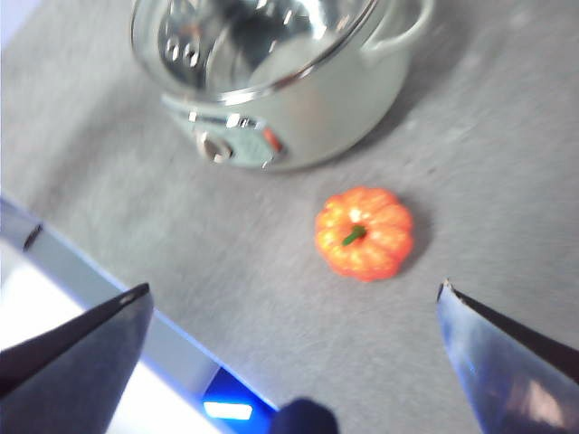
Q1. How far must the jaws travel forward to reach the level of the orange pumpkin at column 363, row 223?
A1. 19.1 centimeters in the pointing direction.

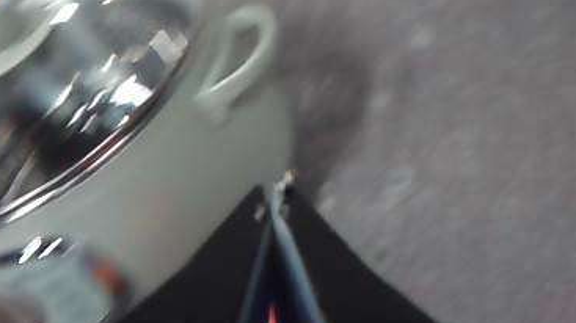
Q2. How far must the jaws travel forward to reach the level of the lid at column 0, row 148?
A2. 34.5 centimeters in the pointing direction.

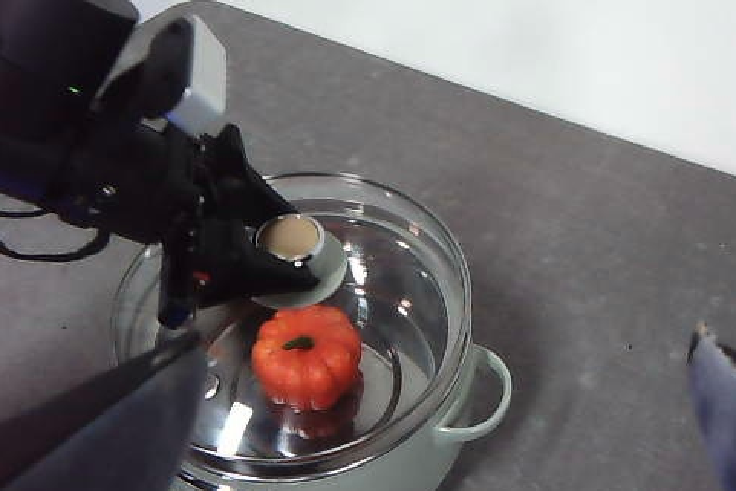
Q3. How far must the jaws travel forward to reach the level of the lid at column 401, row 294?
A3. 38.2 centimeters in the pointing direction.

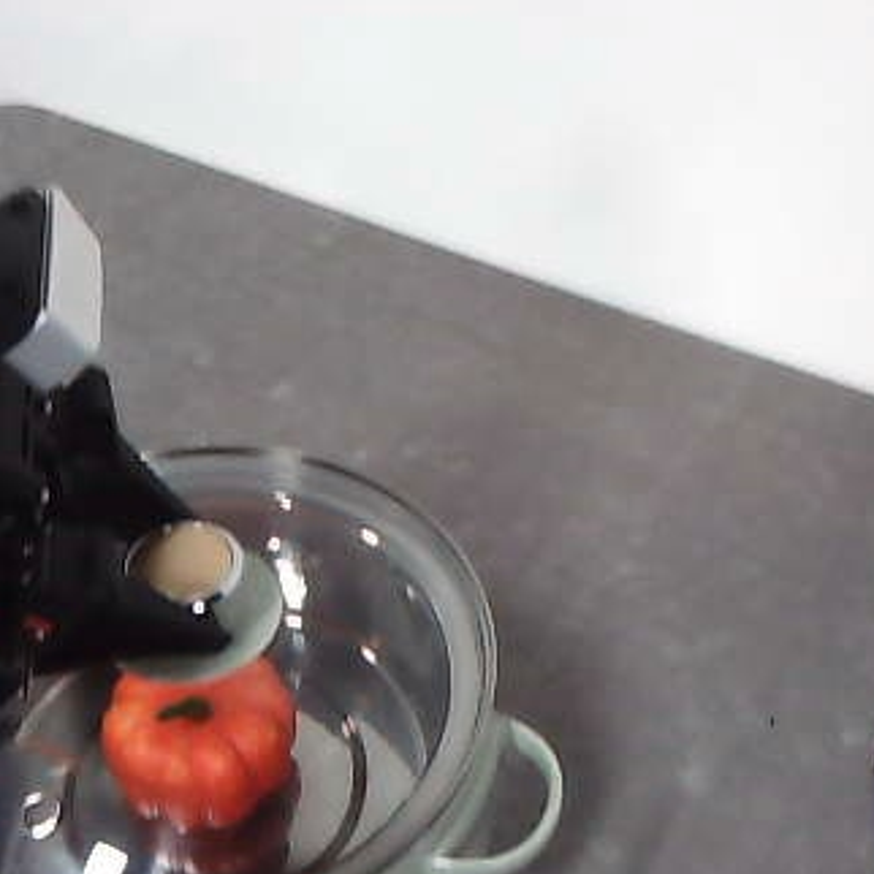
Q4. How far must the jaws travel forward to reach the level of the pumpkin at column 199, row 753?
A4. 30.8 centimeters in the pointing direction.

